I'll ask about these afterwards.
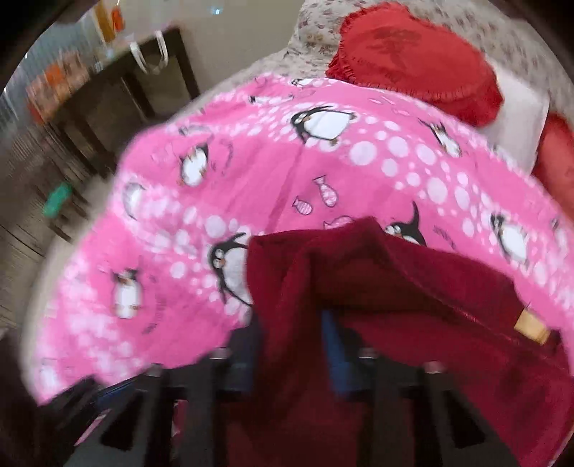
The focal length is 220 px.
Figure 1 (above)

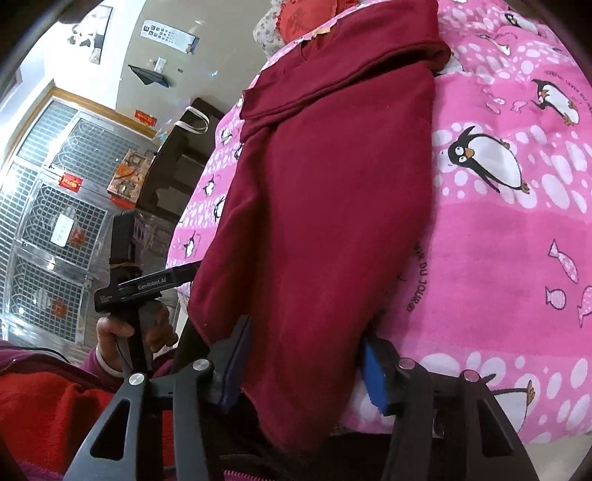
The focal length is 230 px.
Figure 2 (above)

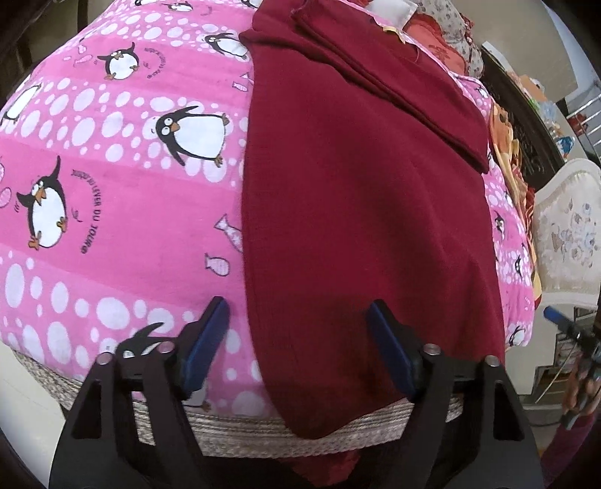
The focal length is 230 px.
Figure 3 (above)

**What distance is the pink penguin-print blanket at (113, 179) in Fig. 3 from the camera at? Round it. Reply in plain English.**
The camera sees the pink penguin-print blanket at (113, 179) in Fig. 3 at a depth of 10 centimetres.

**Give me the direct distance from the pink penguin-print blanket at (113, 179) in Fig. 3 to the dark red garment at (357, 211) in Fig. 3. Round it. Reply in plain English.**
As the crow flies, the pink penguin-print blanket at (113, 179) in Fig. 3 to the dark red garment at (357, 211) in Fig. 3 is 15 centimetres.

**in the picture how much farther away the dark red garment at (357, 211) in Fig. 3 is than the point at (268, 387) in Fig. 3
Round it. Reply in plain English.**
The additional distance from the camera to the dark red garment at (357, 211) in Fig. 3, beyond the point at (268, 387) in Fig. 3, is 3 centimetres.

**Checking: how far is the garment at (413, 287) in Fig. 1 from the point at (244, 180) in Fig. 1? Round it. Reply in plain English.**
Between the garment at (413, 287) in Fig. 1 and the point at (244, 180) in Fig. 1, the distance is 13 centimetres.

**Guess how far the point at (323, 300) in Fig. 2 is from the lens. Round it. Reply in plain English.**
The point at (323, 300) in Fig. 2 lies at roughly 12 centimetres from the camera.

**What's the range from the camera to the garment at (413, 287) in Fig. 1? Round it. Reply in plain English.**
The picture puts the garment at (413, 287) in Fig. 1 at a depth of 10 centimetres.

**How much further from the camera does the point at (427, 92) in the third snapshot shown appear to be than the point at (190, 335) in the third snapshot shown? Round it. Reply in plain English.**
Relative to the point at (190, 335) in the third snapshot shown, the point at (427, 92) in the third snapshot shown is further back by 16 centimetres.

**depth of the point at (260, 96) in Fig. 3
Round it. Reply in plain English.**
By my estimate, the point at (260, 96) in Fig. 3 is 15 centimetres from the camera.

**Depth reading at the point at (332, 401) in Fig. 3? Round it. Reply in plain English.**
In camera coordinates, the point at (332, 401) in Fig. 3 has a depth of 10 centimetres.

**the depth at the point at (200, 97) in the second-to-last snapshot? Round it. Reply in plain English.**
Along the camera's viewing axis, the point at (200, 97) in the second-to-last snapshot is 146 centimetres out.

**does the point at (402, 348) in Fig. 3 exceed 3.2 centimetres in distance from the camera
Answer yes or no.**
yes

